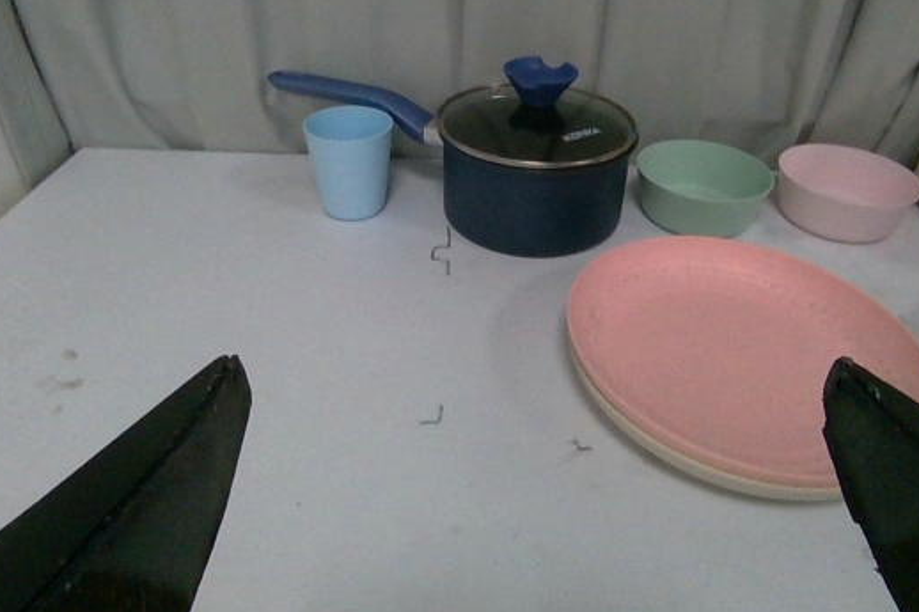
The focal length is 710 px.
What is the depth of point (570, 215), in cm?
55.9
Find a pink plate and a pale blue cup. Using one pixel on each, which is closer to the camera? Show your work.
Pink plate: at (708, 341), depth ≈ 48.2 cm
Pale blue cup: at (348, 137), depth ≈ 63.3 cm
Compare the depths: 48.2 < 63.3
Closer to the camera: pink plate
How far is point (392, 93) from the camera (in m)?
0.641
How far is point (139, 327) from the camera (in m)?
0.501
